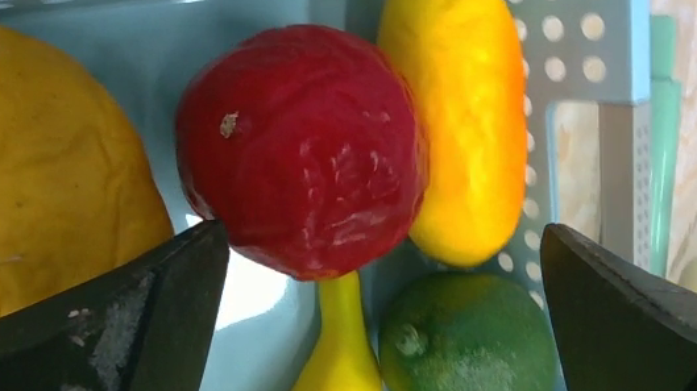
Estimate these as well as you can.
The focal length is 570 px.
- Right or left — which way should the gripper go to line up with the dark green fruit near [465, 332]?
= right
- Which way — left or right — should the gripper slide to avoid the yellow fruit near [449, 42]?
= left
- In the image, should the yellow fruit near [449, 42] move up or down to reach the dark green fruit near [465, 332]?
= down
